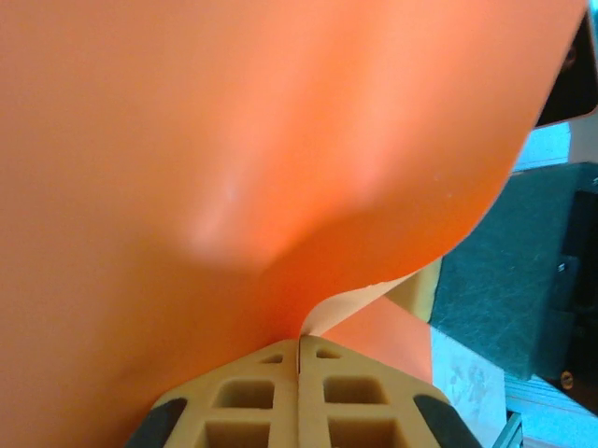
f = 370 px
### How much greater is the camera distance to point 319,282 than to point 102,282?
a. 2.0 centimeters
b. 1.2 centimeters
c. 3.4 centimeters
c

### Let me know the depth of point 420,260.
a. 5.8 centimeters
b. 9.7 centimeters
c. 26.7 centimeters
d. 16.1 centimeters
b

### How far away does point 255,390 sit from the point where this was shot?
a. 17.7 centimeters
b. 27.6 centimeters
c. 7.2 centimeters
d. 11.3 centimeters
c

### How far from the camera would you say point 463,213 is?
a. 4.6 centimeters
b. 9.6 centimeters
b

